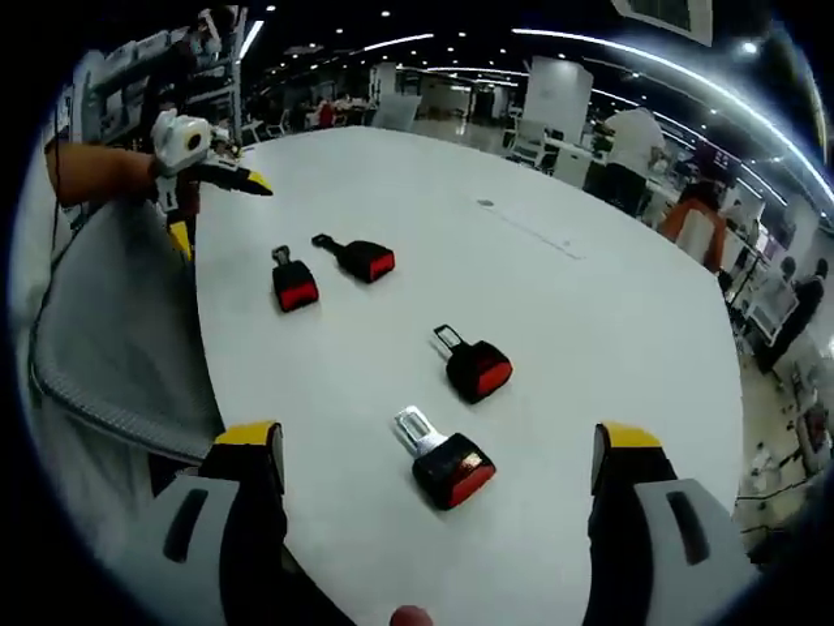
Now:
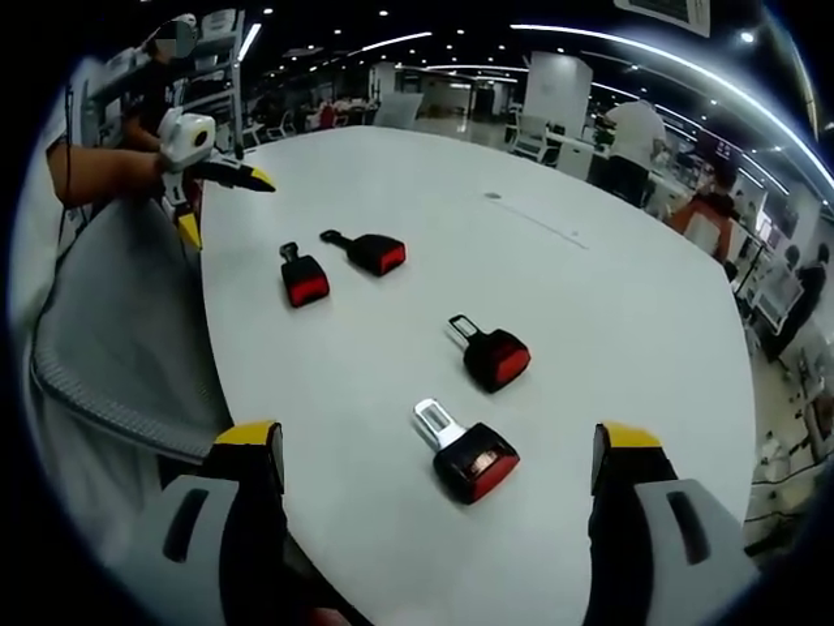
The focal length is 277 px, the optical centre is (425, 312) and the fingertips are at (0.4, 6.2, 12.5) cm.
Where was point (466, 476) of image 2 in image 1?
[443, 483]
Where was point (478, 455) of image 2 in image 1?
[456, 464]
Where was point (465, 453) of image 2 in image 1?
[443, 461]
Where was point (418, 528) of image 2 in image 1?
[397, 535]
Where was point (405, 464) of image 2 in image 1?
[387, 471]
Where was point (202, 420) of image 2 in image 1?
[194, 421]
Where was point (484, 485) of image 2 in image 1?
[460, 493]
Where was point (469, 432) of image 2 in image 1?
[448, 441]
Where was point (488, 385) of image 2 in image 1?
[469, 396]
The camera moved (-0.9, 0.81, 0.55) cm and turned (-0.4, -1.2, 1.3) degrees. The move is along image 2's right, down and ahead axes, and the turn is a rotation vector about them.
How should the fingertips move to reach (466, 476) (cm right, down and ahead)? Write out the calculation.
Match in image 1: (443, 483)
Lens distortion: too large to triangulate
Depth ≈ 16.8 cm
Right of the camera ≈ 2.9 cm
Down from the camera ≈ 11.4 cm
Offset = (right, down, depth) - fingertips = (2.9, 11.4, 16.8) - (0.4, 6.2, 12.5) = (2.5, 5.2, 4.3) cm
Between the fingers? no
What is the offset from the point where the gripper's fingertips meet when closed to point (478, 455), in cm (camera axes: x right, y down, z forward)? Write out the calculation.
Match in image 1: (456, 464)
Lens distortion: too large to triangulate
Depth ≈ 17.9 cm
Right of the camera ≈ 3.9 cm
Down from the camera ≈ 10.4 cm
Offset = (right, down, depth) - fingertips = (3.9, 10.4, 17.9) - (0.4, 6.2, 12.5) = (3.5, 4.2, 5.4) cm
Between the fingers? no
